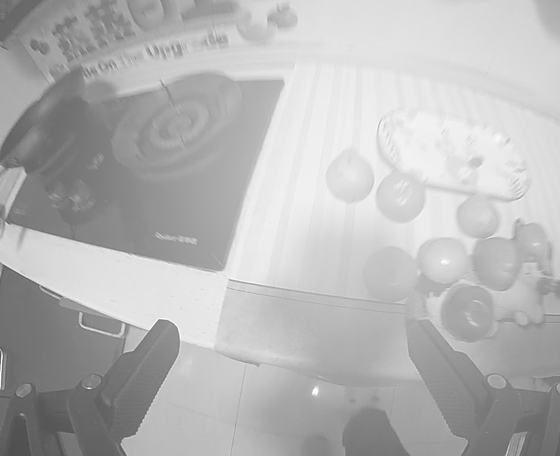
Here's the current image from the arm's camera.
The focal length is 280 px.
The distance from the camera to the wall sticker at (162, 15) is 0.437m.
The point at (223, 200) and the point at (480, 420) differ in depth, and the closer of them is the point at (480, 420).
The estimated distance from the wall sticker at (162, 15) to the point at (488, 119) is 0.706m.
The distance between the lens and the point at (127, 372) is 0.071m.
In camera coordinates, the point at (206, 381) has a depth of 1.001m.
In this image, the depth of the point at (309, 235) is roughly 0.363m.
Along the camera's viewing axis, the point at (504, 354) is 0.248m out.
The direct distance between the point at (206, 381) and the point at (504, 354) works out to 1.065m.
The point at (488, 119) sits 0.410m from the camera.
